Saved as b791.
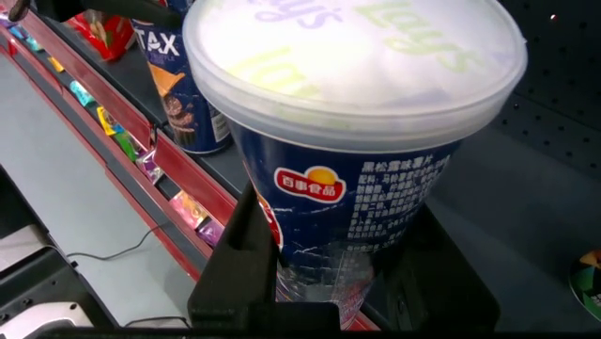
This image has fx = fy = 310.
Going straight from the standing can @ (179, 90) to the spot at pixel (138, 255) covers one hundred twelve centimetres.
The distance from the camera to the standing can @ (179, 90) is twenty-seven centimetres.
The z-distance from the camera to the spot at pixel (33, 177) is one hundred thirty-six centimetres.
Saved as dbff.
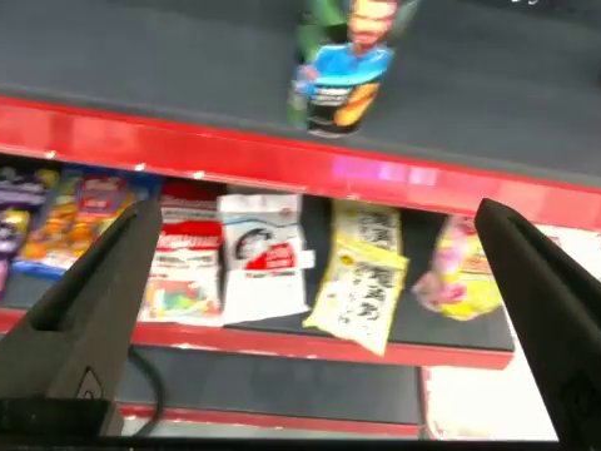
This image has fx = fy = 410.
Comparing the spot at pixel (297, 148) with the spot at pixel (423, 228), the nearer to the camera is the spot at pixel (297, 148).
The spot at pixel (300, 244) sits seventy-four centimetres from the camera.
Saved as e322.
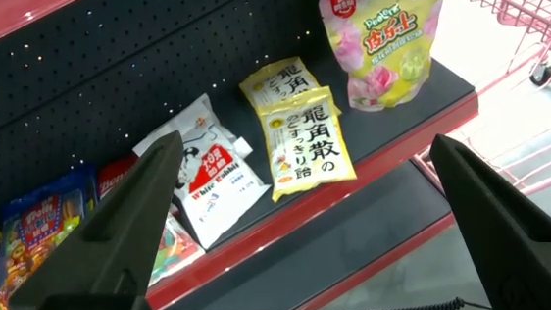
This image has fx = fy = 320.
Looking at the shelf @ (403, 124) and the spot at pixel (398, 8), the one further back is the shelf @ (403, 124).
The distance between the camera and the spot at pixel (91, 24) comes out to forty-eight centimetres.
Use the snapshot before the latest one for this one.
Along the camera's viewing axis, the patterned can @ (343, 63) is twenty-six centimetres out.
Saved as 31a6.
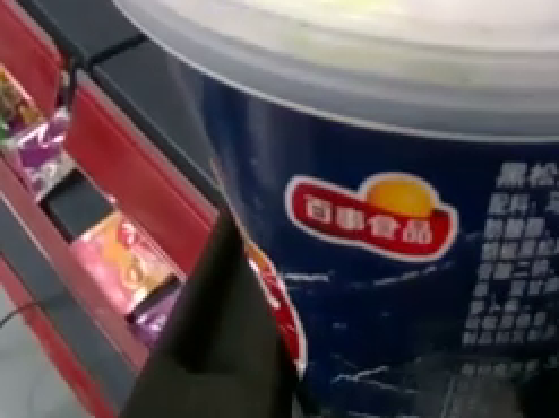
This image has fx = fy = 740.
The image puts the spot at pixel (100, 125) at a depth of thirty-seven centimetres.
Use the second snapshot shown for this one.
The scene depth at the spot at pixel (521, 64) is forty-four centimetres.
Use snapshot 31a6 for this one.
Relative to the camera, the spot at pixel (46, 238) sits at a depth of eighty-four centimetres.
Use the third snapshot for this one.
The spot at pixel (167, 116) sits sixty-four centimetres from the camera.
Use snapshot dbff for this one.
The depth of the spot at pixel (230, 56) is thirty-five centimetres.
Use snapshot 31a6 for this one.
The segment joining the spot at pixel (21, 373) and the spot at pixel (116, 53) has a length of ninety-eight centimetres.
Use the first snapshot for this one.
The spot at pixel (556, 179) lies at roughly thirty-four centimetres from the camera.
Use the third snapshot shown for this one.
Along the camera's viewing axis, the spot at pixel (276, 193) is forty-nine centimetres out.
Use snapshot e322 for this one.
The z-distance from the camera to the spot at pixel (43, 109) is fifty-four centimetres.
